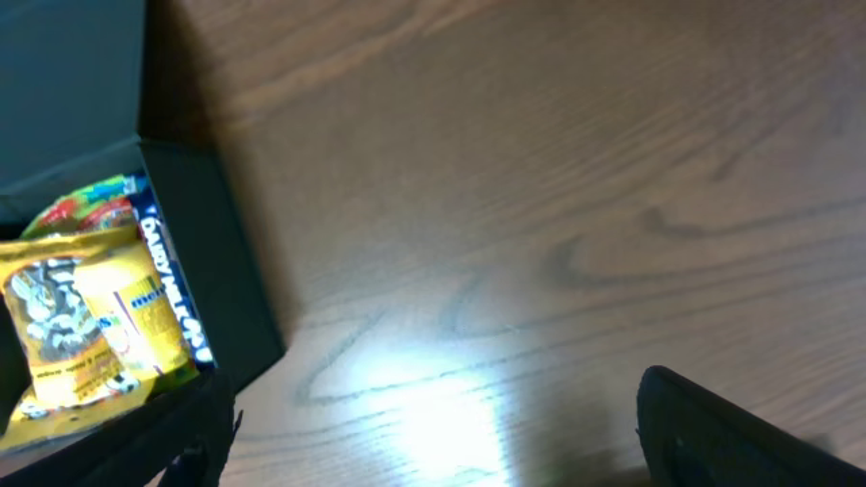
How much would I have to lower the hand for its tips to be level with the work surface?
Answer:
about 24.6 cm
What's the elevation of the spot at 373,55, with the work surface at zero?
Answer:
about 0.0 cm
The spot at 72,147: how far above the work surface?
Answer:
about 8.0 cm
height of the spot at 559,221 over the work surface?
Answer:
about 0.0 cm
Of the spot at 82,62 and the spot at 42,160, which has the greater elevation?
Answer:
the spot at 42,160
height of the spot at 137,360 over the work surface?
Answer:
about 6.8 cm
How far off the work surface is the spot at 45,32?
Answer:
about 2.4 cm
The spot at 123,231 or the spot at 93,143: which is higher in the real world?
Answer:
the spot at 93,143
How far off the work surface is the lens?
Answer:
about 33.5 cm
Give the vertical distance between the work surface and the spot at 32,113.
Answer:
about 5.9 cm
